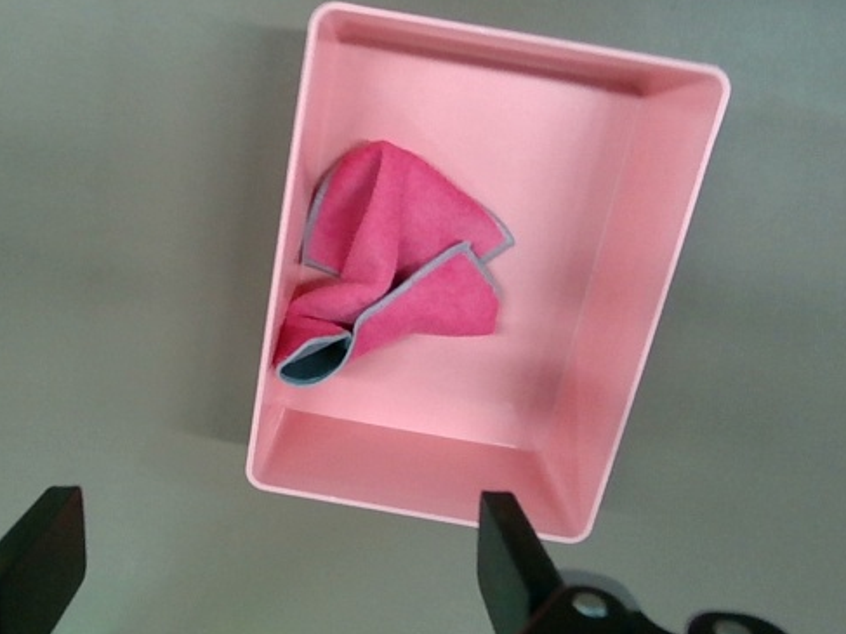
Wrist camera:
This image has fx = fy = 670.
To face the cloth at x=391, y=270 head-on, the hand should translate 57mm to the right and 15mm up.
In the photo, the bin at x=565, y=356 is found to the right of the gripper.
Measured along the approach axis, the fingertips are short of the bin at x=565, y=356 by 360mm.
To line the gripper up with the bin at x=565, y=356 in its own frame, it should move 198mm to the right and 58mm down.
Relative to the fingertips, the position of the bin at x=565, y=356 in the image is higher.
